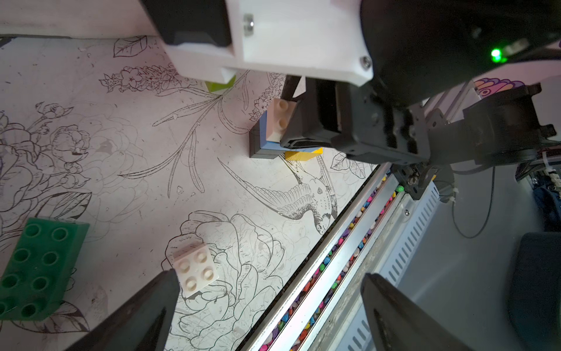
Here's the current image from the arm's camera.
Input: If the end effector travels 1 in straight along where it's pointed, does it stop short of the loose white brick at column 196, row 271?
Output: Yes
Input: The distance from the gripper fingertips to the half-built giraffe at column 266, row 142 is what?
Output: 117 mm
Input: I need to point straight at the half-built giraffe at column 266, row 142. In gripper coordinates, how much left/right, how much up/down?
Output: 5 mm left, 29 mm up
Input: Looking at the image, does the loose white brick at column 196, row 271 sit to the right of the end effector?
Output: No
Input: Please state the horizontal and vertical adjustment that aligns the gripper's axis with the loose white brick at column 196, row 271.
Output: 68 mm left, 68 mm down
